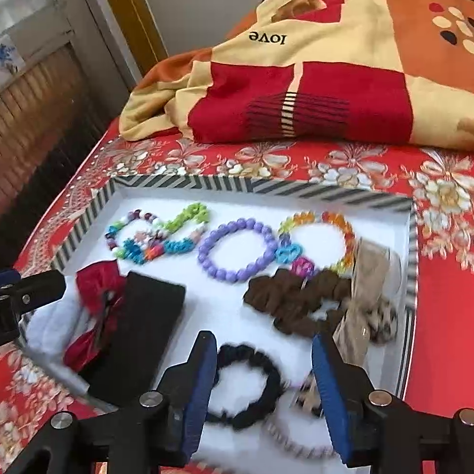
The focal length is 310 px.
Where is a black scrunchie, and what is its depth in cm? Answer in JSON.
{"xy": [230, 355], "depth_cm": 21.1}
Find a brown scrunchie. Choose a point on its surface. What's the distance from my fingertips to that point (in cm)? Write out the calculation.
Where the fingertips would meet: pixel (261, 346), depth: about 12.9 cm
Brown scrunchie: pixel (282, 296), depth: about 21.3 cm
Ahead = object depth - fingertip depth = 21.3 - 12.9 = 8.4 cm
Right of the fingertips: about 1.5 cm
Down from the fingertips: about -1.2 cm
Straight-line distance = sqrt(ahead^2 + right^2 + down^2) = sqrt(8.4^2 + 1.5^2 + (-1.2)^2) = 8.6 cm
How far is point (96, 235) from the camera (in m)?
0.32
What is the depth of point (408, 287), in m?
0.20
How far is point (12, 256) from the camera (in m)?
0.44
